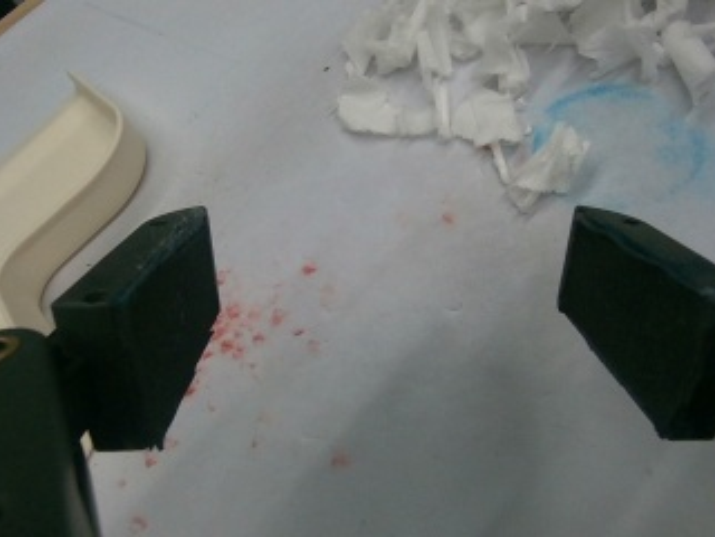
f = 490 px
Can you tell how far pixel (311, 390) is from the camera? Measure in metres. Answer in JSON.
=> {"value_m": 0.132}
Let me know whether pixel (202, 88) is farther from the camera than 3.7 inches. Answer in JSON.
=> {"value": true}
